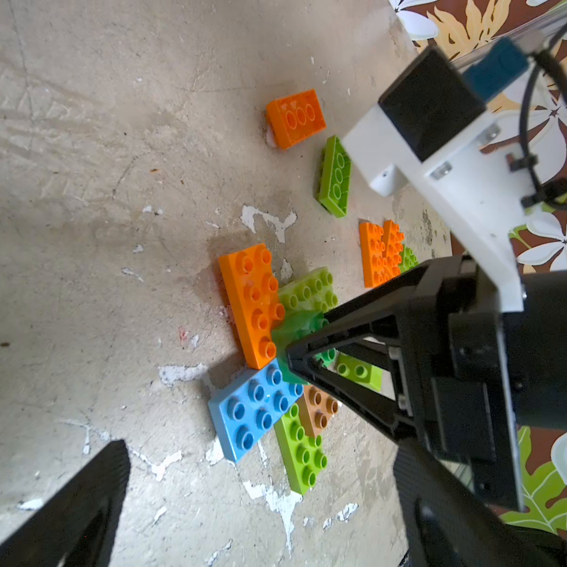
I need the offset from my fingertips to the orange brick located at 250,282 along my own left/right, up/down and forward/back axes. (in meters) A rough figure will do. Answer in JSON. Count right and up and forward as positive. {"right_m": -0.01, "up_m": 0.00, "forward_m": 0.10}
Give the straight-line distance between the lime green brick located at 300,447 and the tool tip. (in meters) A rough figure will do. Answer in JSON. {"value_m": 0.13}
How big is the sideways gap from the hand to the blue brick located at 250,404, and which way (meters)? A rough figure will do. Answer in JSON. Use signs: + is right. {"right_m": -0.01}
